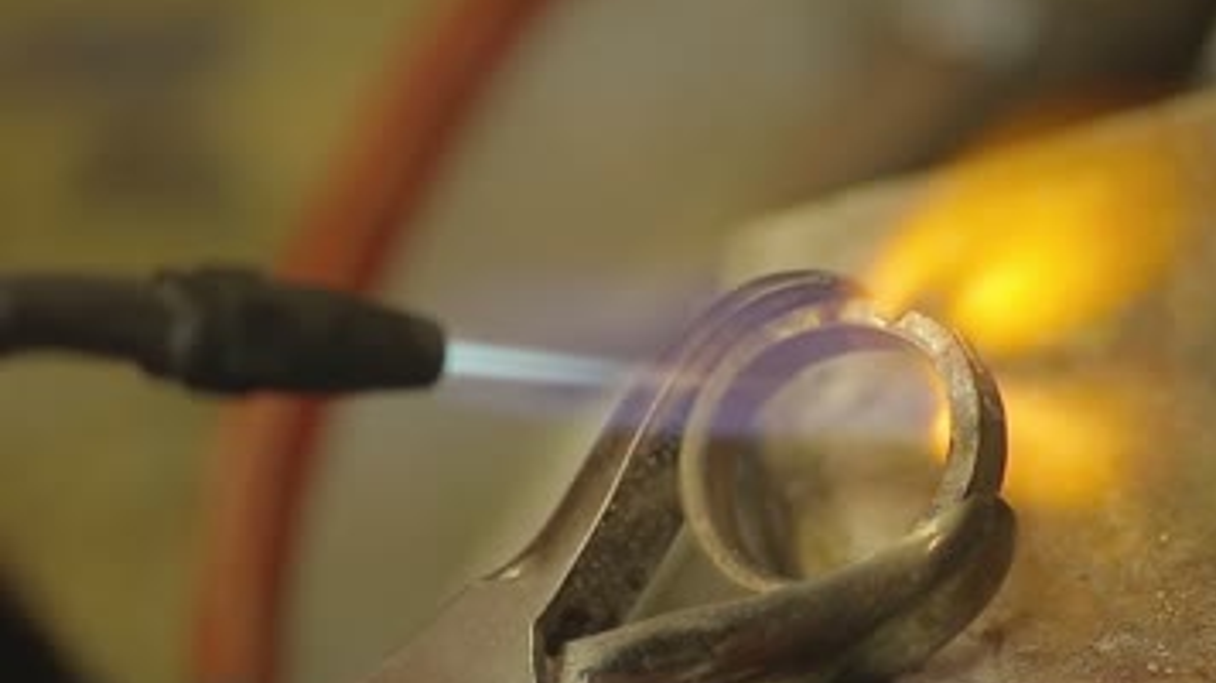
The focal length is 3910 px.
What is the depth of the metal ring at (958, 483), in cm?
28.5
